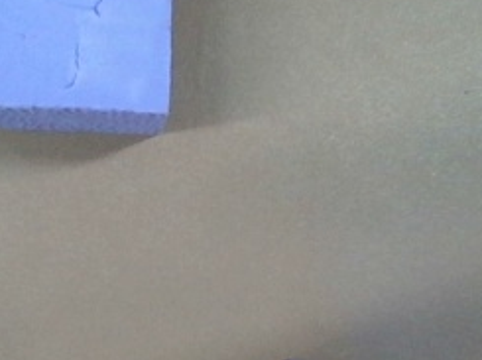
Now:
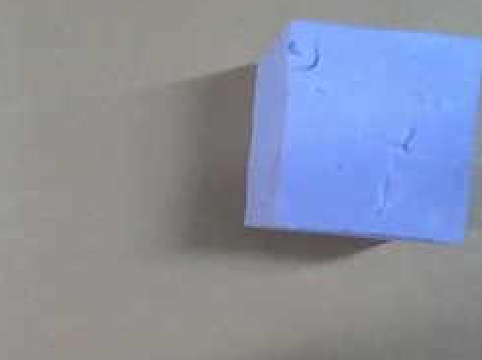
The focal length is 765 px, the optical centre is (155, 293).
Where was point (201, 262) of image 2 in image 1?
out of view
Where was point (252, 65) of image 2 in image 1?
out of view
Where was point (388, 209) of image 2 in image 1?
[81, 80]
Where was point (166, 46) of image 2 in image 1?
out of view
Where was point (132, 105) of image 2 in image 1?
out of view
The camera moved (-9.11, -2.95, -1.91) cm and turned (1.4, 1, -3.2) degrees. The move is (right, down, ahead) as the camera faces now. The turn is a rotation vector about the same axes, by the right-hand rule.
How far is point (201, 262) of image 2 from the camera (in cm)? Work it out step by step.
Match in image 1: out of view, so can't triangulate
Depth by eye ≈ 28.8 cm
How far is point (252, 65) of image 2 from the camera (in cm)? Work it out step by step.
Match in image 1: out of view, so can't triangulate
Depth by eye ≈ 28.3 cm
